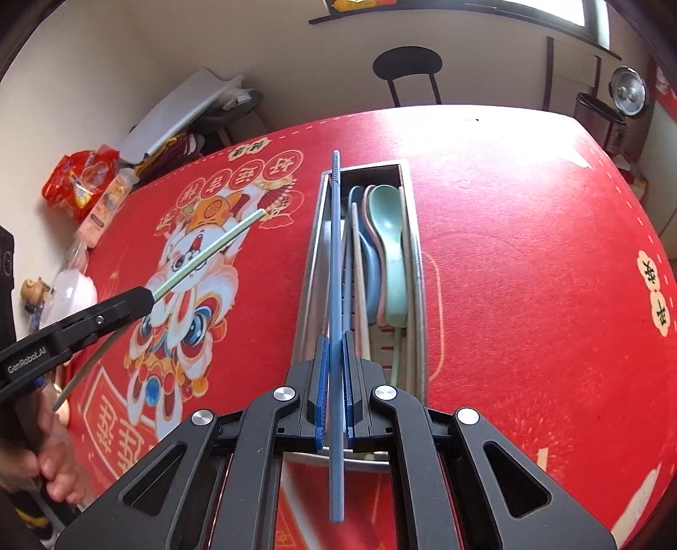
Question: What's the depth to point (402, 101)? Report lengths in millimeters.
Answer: approx. 942 millimetres

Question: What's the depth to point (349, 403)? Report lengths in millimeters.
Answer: approx. 76 millimetres

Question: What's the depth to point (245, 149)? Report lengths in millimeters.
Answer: approx. 474 millimetres

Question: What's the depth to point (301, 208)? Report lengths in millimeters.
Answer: approx. 323 millimetres

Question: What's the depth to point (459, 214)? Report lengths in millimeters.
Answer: approx. 252 millimetres

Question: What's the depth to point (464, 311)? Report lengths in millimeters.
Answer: approx. 204 millimetres

